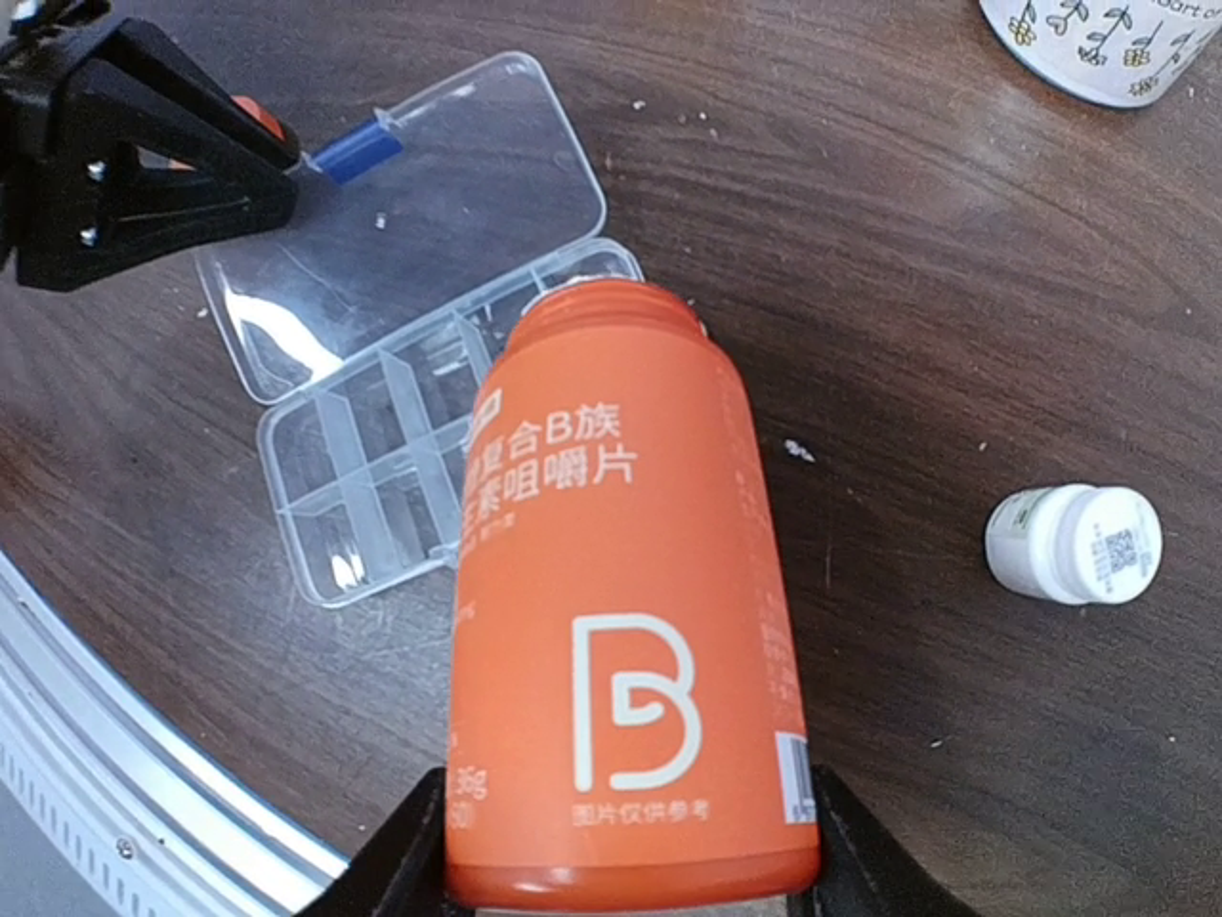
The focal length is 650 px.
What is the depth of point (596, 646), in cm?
7.3
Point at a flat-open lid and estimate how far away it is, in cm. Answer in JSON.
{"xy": [464, 182], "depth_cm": 20.0}
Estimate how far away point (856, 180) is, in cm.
18.0
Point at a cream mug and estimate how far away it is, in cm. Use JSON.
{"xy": [1114, 52], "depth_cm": 13.7}
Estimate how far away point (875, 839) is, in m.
0.066
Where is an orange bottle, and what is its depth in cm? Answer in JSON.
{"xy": [631, 772], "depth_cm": 6.4}
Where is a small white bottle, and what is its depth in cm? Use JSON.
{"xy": [1075, 543], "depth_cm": 11.3}
